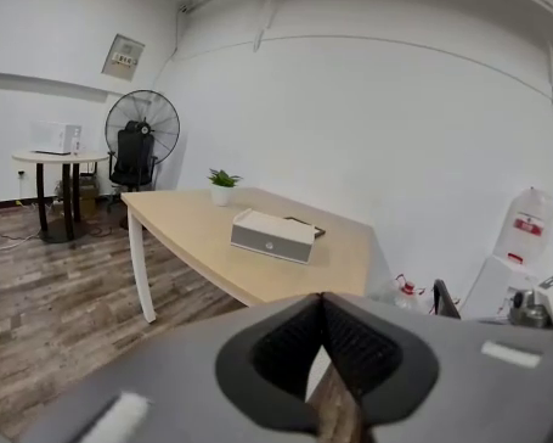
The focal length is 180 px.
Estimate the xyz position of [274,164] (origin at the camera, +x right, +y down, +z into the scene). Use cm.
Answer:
(-2.8, -45.6, 145.0)

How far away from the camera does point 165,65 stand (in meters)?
2.130

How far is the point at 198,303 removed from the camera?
1.233 metres

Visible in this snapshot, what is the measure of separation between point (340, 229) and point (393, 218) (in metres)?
0.446

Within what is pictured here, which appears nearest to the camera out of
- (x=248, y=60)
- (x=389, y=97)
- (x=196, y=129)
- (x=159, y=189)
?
(x=389, y=97)

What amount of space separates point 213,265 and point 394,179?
44.73 inches

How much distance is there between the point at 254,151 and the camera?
1532 millimetres

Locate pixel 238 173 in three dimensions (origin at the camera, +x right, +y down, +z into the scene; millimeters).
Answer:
(-352, -434, 1659)

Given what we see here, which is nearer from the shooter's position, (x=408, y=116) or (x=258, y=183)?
(x=408, y=116)

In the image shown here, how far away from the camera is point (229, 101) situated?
1.606 meters

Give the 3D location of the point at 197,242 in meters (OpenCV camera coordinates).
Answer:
(-0.231, 0.063, 0.533)

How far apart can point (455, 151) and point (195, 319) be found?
197.8 centimetres

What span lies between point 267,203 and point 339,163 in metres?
0.570

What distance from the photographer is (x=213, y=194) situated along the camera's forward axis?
0.878 m

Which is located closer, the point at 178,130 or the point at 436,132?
the point at 436,132

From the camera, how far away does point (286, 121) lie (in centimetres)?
132.7

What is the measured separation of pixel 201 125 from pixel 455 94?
7.610 feet

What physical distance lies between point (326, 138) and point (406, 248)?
97.0cm

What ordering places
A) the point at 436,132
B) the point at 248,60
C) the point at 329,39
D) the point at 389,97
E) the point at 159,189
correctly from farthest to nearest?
1. the point at 159,189
2. the point at 248,60
3. the point at 329,39
4. the point at 389,97
5. the point at 436,132

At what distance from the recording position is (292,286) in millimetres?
432

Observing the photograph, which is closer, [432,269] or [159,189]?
[432,269]

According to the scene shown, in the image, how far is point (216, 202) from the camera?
88.5 cm

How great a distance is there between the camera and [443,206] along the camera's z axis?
873 millimetres
